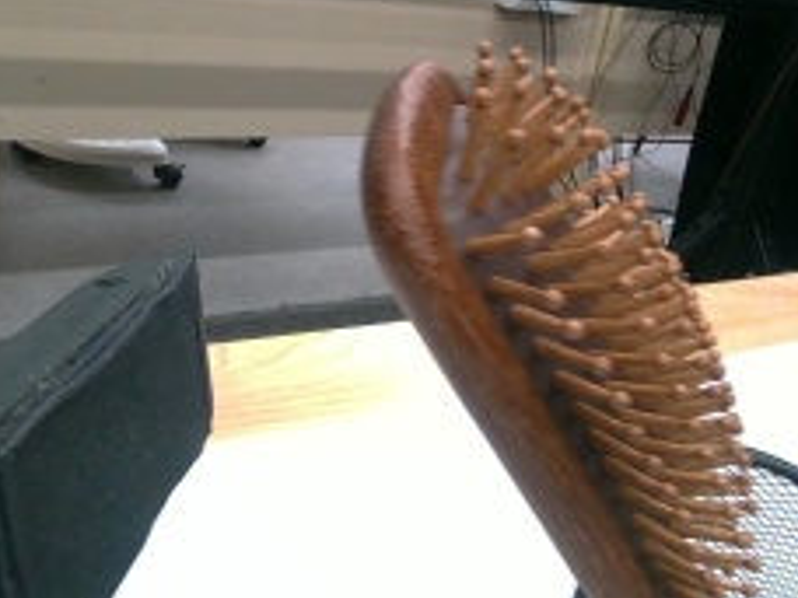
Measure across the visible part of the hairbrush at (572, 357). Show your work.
Real span ≈ 4.4 cm
Endpoints: (471, 413), (692, 292)
Span in the image = √((692 - 471)² + (413 - 292)²) = 252 px
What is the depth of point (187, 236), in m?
1.601
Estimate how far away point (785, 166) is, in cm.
138.1
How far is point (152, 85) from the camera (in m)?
1.243
